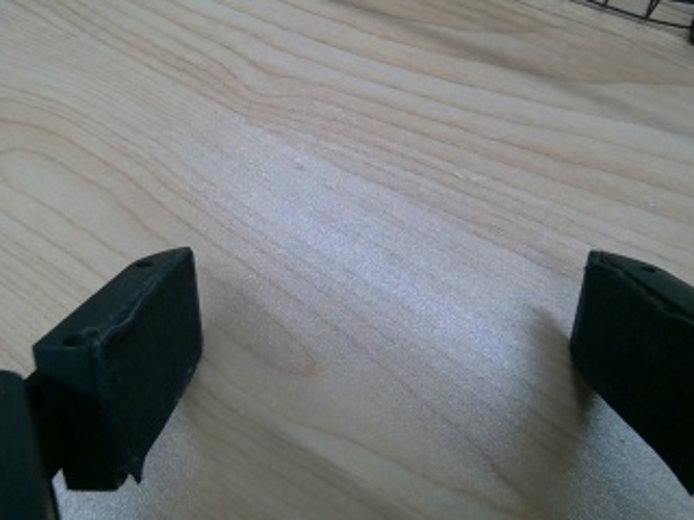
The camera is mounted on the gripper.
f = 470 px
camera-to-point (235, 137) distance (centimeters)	12.9
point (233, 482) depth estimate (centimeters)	9.0
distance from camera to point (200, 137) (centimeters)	12.9
